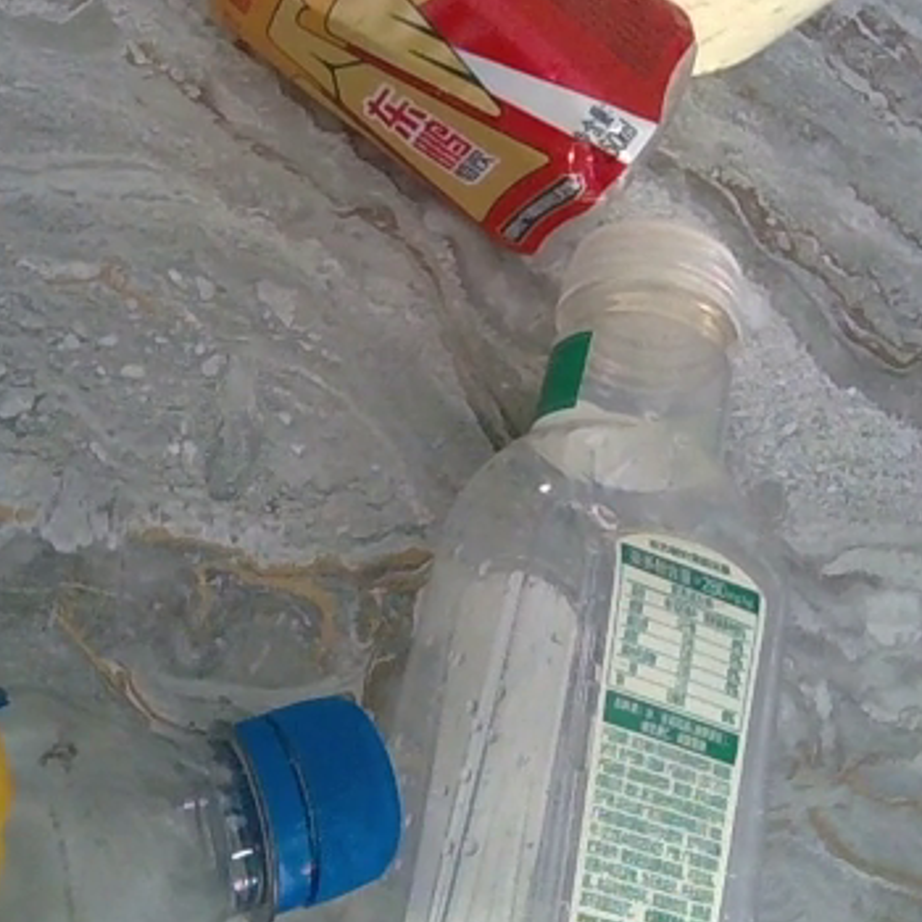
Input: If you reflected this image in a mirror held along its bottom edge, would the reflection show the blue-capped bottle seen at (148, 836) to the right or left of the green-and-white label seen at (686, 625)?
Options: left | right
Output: left
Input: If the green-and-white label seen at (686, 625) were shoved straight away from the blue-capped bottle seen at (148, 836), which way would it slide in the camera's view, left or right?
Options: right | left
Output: right
